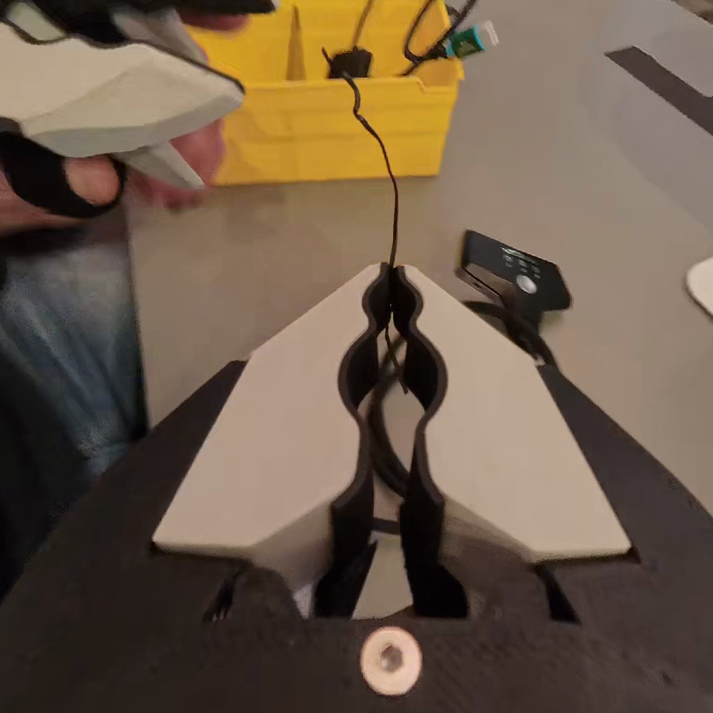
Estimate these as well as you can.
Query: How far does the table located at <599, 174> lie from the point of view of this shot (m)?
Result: 0.45 m from the camera.
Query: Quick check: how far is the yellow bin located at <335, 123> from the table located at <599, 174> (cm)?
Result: Straight line: 26 cm.
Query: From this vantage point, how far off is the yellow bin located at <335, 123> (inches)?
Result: Around 16 in.
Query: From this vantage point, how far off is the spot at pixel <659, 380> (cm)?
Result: The spot at pixel <659, 380> sits about 33 cm away.
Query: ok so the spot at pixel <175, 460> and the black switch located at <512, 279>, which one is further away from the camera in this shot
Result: The black switch located at <512, 279> is further away.
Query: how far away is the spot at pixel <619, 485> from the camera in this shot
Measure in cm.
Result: About 7 cm from the camera.
